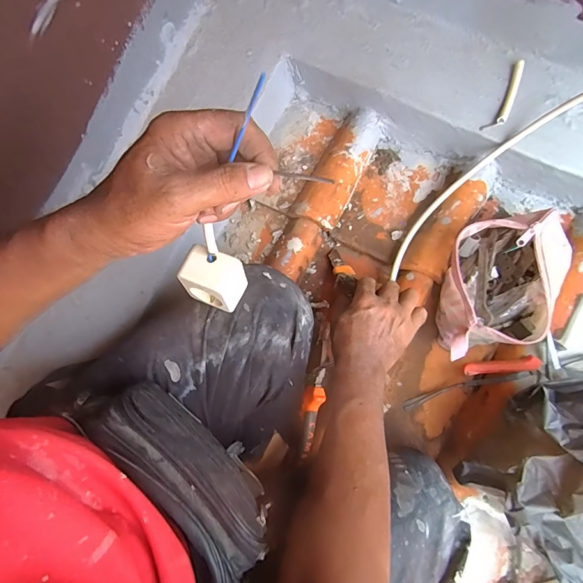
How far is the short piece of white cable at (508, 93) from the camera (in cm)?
50.3
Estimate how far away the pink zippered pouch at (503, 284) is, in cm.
49.4
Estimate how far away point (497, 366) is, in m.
0.497
